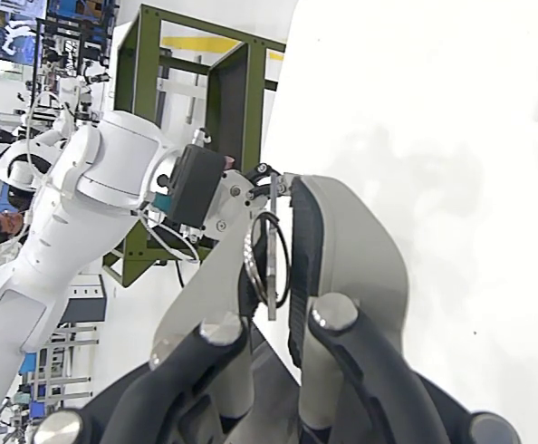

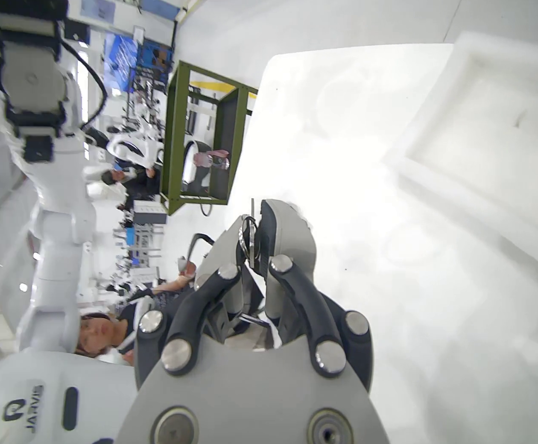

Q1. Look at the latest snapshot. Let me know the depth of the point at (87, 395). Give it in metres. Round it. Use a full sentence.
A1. The camera depth at the point at (87, 395) is 0.32 meters.

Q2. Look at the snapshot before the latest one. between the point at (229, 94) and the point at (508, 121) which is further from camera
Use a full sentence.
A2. Of the point at (229, 94) and the point at (508, 121), the more distant from the viewpoint is the point at (229, 94).

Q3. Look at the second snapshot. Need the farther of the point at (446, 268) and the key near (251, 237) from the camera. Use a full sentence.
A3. For the point at (446, 268) versus the key near (251, 237), the deeper object is the point at (446, 268).

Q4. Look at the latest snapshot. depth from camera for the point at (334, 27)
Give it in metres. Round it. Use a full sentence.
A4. Seen from the camera, the point at (334, 27) lies at a depth of 1.10 meters.

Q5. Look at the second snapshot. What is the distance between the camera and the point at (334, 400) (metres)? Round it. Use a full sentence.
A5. The point at (334, 400) is at a depth of 0.05 meters.

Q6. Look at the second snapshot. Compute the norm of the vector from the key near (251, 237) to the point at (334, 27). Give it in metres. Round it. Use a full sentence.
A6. The straight-line distance between the key near (251, 237) and the point at (334, 27) is 1.57 meters.

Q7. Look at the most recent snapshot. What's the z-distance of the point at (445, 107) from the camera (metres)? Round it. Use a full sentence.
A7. The distance between the lens and the point at (445, 107) is 0.22 meters.

